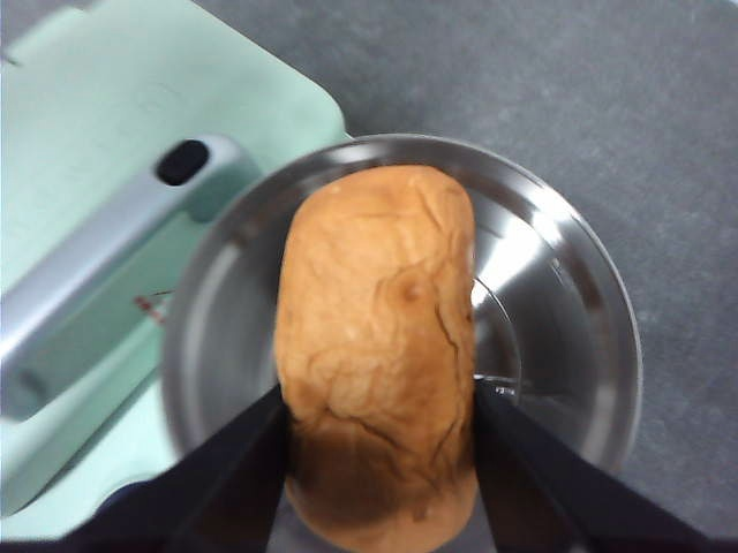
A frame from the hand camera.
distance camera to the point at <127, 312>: 8.7 inches.
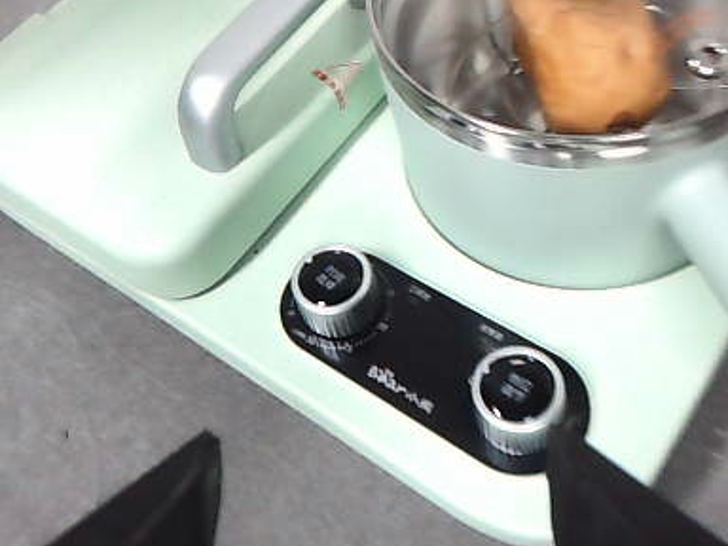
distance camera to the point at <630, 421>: 11.9 inches.
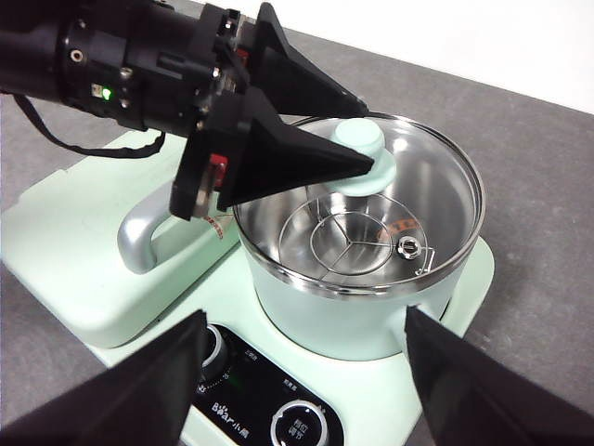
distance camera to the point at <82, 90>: 7.5 inches.
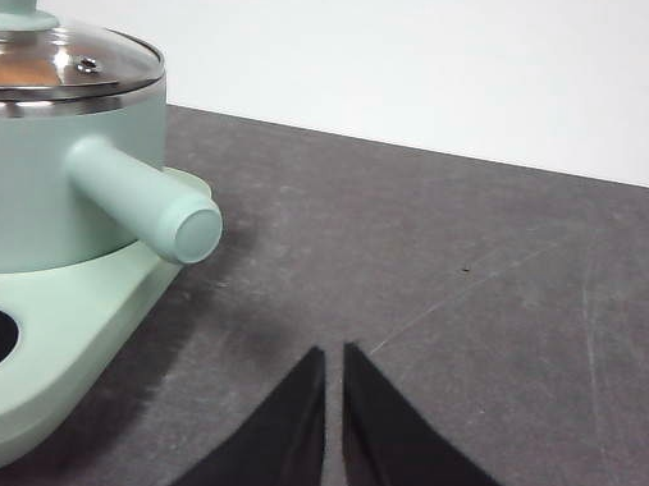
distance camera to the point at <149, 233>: 9.1 inches.
